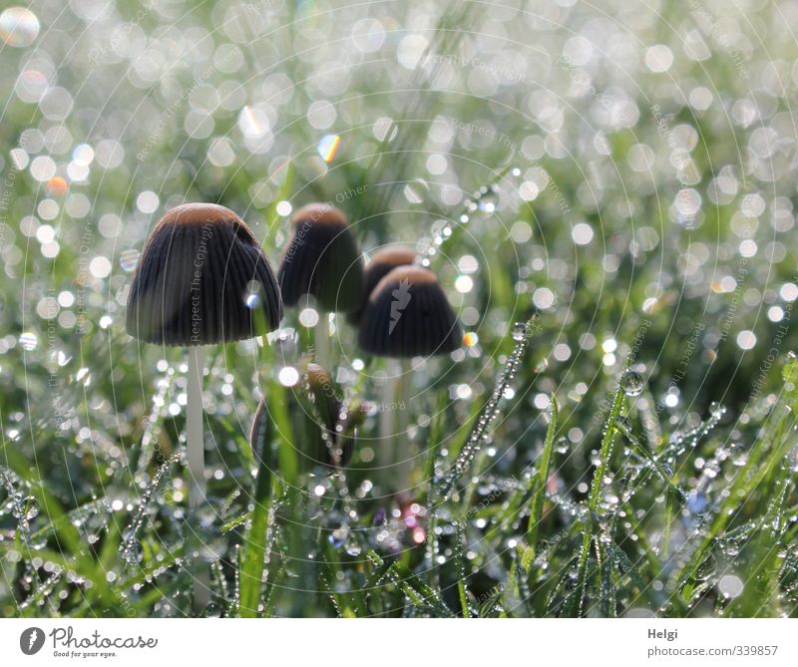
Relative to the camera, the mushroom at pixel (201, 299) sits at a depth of 15.4 cm.
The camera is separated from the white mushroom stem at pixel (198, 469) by 16.0 cm.
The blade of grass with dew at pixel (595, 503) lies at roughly 16.3 cm from the camera.
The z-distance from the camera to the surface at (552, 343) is 21.7 cm.
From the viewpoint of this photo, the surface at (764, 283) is 23.5 cm away.
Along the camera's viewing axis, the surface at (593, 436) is 19.4 cm out.
